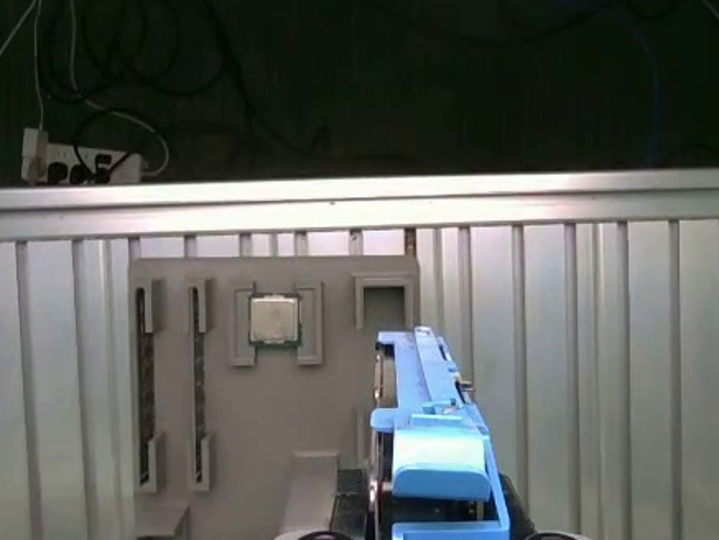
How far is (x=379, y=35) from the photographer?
50.76 inches

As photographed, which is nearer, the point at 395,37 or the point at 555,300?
the point at 555,300

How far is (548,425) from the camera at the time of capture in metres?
0.49

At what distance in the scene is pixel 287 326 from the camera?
46.1 centimetres

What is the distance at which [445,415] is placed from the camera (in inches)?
5.49

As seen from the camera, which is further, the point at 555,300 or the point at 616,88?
the point at 616,88

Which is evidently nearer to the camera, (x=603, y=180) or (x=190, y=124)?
(x=603, y=180)

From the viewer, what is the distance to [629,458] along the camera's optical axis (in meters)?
0.49

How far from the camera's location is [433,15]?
1287mm

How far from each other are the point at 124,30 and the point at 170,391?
1.05 m

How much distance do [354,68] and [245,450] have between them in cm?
97.6

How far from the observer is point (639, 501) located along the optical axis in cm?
49.4

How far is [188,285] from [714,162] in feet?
4.09

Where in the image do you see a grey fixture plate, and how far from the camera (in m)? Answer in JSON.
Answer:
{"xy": [193, 407], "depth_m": 0.462}

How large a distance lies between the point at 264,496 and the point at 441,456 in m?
0.39

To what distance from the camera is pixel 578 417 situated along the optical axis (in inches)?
19.26

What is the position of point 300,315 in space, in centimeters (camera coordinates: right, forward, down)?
(-4.1, 46.3, 3.2)

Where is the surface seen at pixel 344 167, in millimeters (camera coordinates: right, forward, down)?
(-29, 1308, -207)
